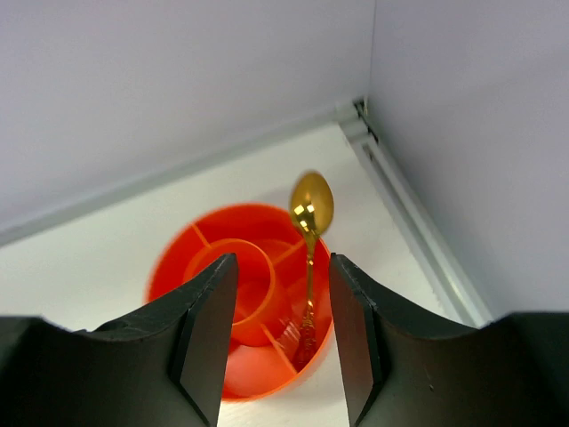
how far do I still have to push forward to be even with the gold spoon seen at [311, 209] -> roughly 8.6 cm
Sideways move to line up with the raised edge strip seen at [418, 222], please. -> 14.7 cm right
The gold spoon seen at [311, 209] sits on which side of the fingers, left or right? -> right
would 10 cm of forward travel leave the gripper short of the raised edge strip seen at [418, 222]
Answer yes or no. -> yes
